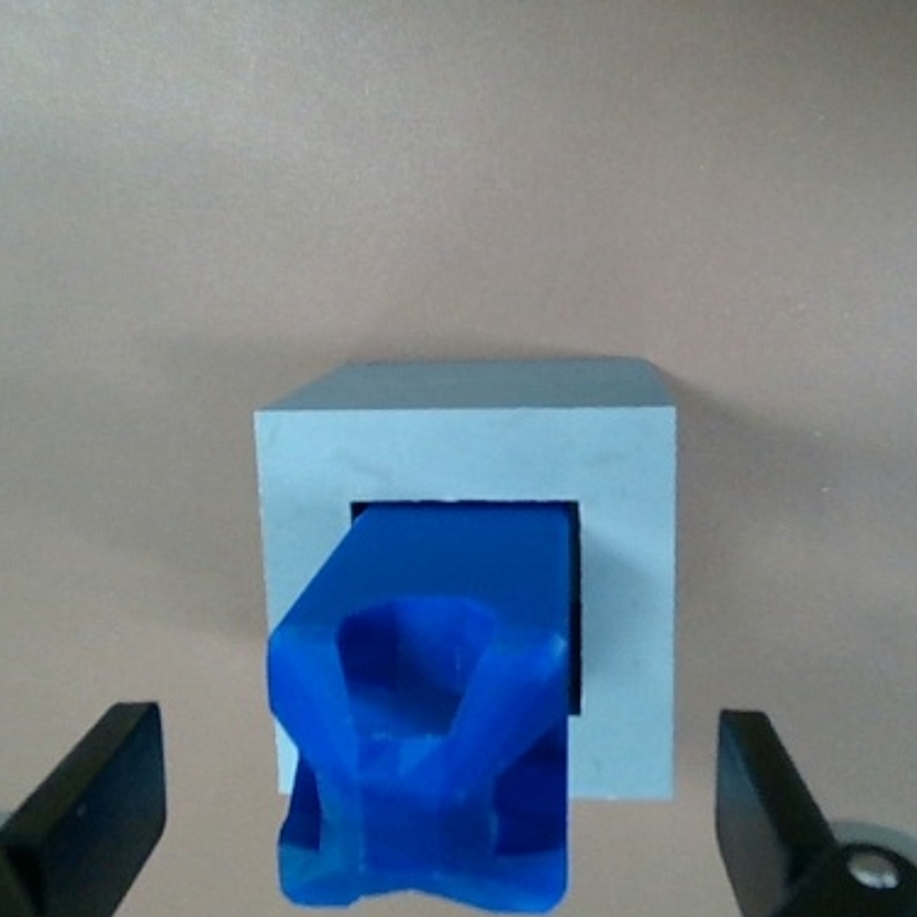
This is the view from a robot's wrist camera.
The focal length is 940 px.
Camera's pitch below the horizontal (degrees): 76
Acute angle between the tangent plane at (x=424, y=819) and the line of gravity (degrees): 82
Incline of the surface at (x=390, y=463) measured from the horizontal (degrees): 1
